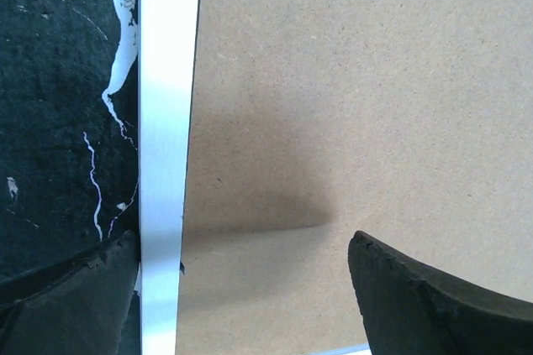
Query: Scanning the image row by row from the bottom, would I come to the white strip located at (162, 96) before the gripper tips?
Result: No.
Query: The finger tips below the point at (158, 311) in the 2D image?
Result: No.
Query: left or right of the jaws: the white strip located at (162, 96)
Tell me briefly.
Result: To line up with the white strip located at (162, 96), the gripper must shift left.
